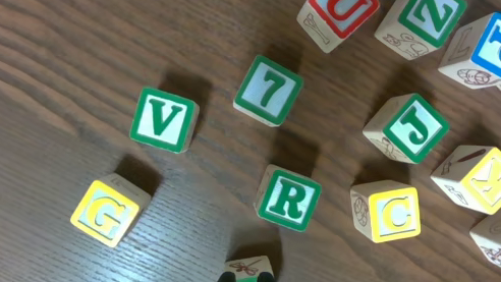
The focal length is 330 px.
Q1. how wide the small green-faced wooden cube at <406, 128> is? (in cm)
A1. Just about 3.8 centimetres.

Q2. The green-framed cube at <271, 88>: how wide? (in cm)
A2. About 3.0 centimetres, judging by the image.

